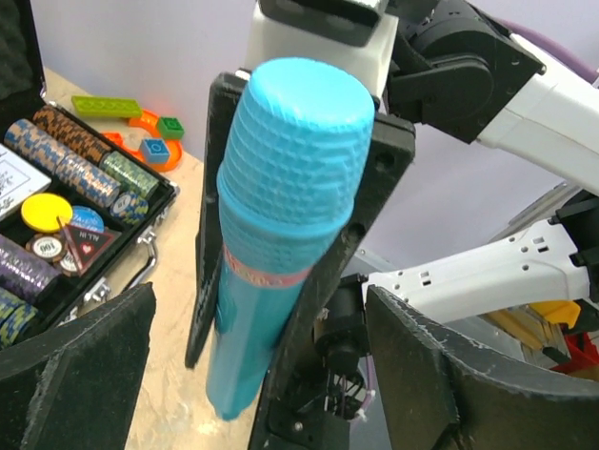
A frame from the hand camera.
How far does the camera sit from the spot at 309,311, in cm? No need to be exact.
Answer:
18 centimeters
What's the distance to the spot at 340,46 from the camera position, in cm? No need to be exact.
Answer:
15 centimeters
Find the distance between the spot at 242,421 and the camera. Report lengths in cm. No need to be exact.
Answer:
44 centimeters
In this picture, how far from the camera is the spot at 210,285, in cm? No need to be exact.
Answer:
17 centimeters
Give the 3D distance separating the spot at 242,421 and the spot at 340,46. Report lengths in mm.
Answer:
407 millimeters
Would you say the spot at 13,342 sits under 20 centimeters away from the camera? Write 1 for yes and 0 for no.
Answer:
0
